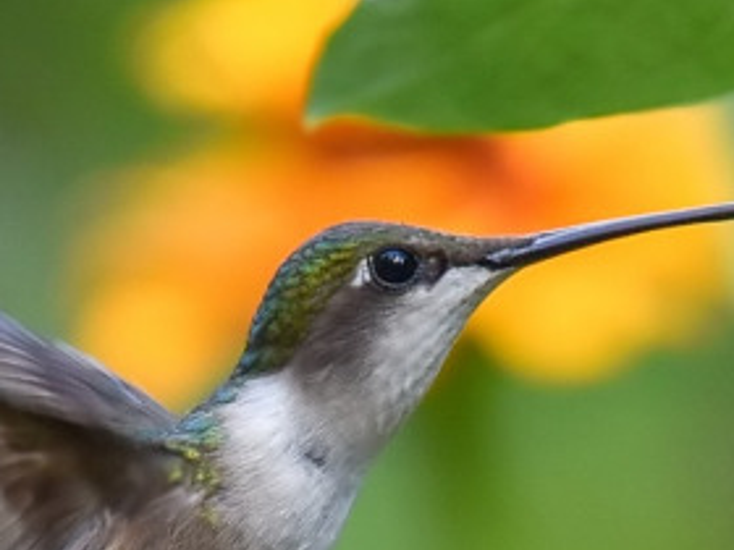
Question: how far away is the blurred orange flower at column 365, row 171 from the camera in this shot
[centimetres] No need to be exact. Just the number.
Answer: 49

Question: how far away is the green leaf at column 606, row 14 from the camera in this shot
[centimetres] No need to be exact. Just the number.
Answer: 29

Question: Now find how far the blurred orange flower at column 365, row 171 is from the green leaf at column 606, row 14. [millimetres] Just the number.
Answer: 202

